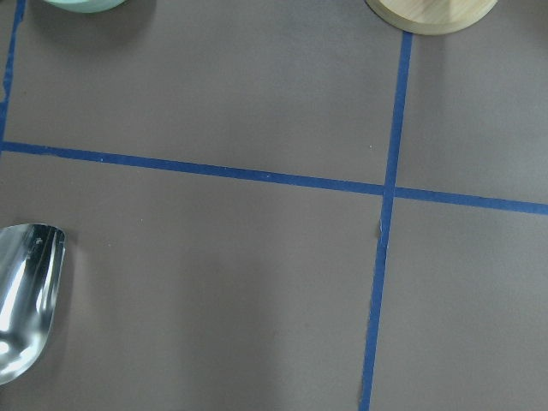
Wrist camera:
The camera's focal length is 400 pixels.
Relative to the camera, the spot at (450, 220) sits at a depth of 38 centimeters.
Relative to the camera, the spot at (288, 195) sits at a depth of 39 centimeters.
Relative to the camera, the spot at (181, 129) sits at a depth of 40 centimeters.
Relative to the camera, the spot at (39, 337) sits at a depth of 37 centimeters.
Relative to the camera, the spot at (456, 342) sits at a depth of 38 centimeters.
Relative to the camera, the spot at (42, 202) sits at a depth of 40 centimeters.
